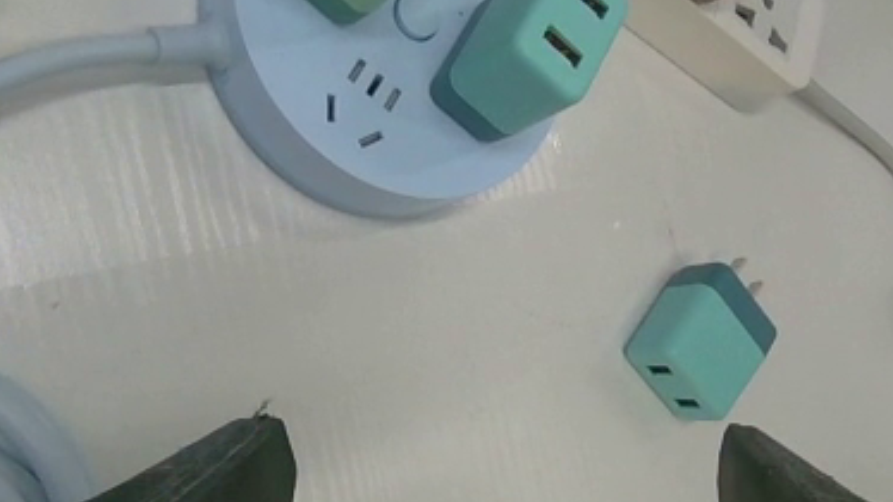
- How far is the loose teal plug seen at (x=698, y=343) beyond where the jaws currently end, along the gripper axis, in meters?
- The loose teal plug seen at (x=698, y=343): 0.12 meters.
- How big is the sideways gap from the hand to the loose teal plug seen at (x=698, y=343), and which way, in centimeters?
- It comes to 6 centimeters to the right.
